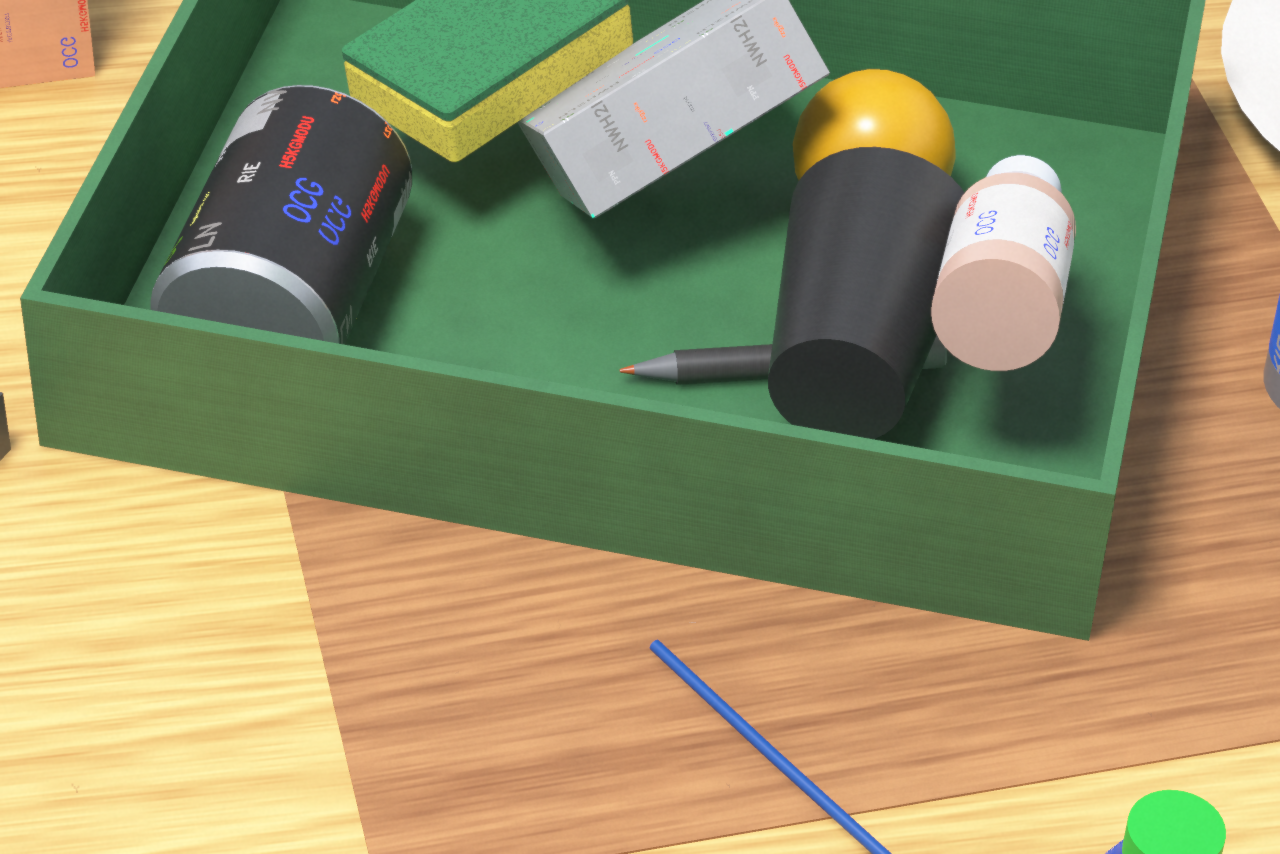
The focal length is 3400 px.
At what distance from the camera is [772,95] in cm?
131.7

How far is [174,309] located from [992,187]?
310 millimetres

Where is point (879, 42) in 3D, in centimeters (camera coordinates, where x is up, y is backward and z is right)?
(16.3, -143.9, 10.1)

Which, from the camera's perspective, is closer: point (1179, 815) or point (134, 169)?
point (1179, 815)

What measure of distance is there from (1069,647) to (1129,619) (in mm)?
27

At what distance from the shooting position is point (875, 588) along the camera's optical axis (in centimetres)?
123.7

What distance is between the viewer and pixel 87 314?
1.234 meters

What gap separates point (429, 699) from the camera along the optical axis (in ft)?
3.943

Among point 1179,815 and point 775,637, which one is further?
point 775,637

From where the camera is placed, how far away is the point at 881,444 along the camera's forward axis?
119.4 cm

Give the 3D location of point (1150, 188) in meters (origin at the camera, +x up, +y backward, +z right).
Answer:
(0.099, -1.411, 0.212)

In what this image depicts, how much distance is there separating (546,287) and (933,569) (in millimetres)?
222

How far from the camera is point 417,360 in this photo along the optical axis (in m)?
1.218

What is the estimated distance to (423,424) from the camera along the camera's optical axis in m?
1.233

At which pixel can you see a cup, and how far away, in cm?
(859, 289), 125.8 cm

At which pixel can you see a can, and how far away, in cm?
(291, 218), 127.2 cm

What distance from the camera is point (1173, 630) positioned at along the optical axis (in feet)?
4.054

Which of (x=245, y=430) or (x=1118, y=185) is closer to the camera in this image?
(x=245, y=430)

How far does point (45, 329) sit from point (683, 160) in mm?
254
